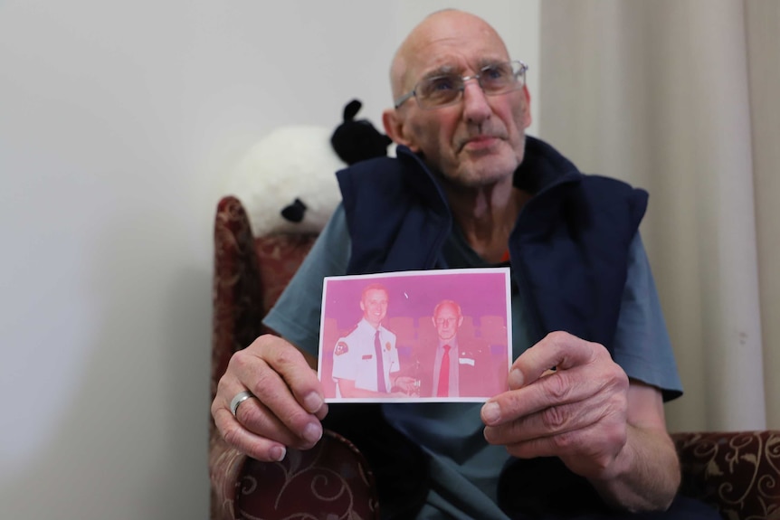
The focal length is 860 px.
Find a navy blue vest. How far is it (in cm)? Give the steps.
Location: (538, 242)
Edges: (343, 199), (625, 259)
Size in pixels = √((625 − 343)² + (259 − 199)²) = 288 px
Physical size ≈ 29.4 cm
Depth = focal length × physical size ÷ size in pixels = 860 × 29.4 ÷ 288 = 87.8 cm
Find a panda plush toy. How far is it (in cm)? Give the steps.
Location: (301, 172)
Edges: (247, 210), (372, 125)
Size in pixels = √((372 − 247)² + (210 − 125)²) = 151 px
Physical size ≈ 19.2 cm
Depth = focal length × physical size ÷ size in pixels = 860 × 19.2 ÷ 151 = 109.4 cm
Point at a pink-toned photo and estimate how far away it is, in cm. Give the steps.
Location: (416, 336)
Edges: (320, 345), (510, 327)
Size in pixels = √((510 − 320)² + (345 − 327)²) = 191 px
Physical size ≈ 15.7 cm
Depth = focal length × physical size ÷ size in pixels = 860 × 15.7 ÷ 191 = 70.7 cm
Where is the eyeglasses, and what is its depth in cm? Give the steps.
Location: (457, 85)
Edges: (395, 100), (527, 69)
Size in pixels = √((527 − 395)² + (100 − 69)²) = 136 px
Physical size ≈ 14.7 cm
Depth = focal length × physical size ÷ size in pixels = 860 × 14.7 ÷ 136 = 93.0 cm
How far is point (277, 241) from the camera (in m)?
1.10
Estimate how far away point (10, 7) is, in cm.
93.0
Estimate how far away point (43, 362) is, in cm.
93.1
